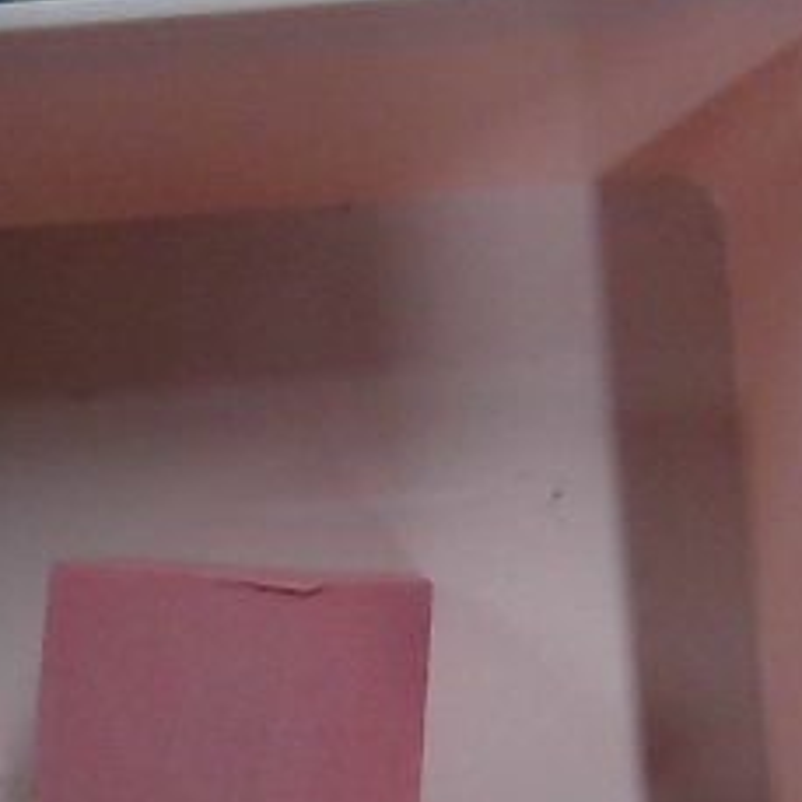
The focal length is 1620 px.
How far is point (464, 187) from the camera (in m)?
0.326
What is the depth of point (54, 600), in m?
0.264
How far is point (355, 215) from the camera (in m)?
0.329
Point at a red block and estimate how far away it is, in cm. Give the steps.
Location: (232, 716)
Edge pixels: (35, 749), (419, 773)
Size in pixels = sqrt((419 - 35)^2 + (773 - 749)^2) = 385 px
Real size: about 6.2 cm
Depth = focal length * real size / size in pixels = 1620 * 6.2 / 385 = 26.1 cm
